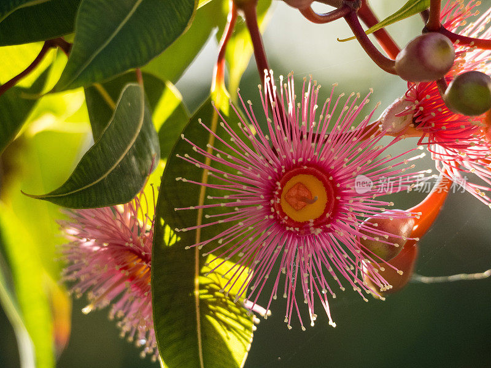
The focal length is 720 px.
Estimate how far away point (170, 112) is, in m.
0.164
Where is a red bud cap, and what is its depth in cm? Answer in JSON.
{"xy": [385, 235], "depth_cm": 12.8}
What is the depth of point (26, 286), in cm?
17.8
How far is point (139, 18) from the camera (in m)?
0.115
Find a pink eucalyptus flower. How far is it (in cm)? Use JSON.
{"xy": [299, 197], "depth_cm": 14.0}
